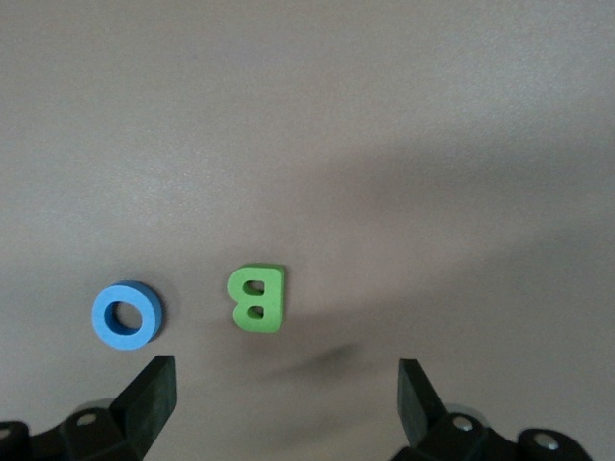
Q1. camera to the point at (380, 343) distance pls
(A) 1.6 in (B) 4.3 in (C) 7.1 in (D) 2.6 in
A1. (C)

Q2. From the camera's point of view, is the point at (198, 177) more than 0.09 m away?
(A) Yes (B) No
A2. (A)

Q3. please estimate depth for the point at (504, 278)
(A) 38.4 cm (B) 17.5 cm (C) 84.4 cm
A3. (B)

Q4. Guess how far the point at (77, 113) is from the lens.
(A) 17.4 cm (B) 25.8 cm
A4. (A)

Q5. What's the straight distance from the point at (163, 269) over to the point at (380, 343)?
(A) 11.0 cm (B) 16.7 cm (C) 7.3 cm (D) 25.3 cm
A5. (A)

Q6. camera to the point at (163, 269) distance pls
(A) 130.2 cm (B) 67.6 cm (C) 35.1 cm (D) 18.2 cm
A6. (D)

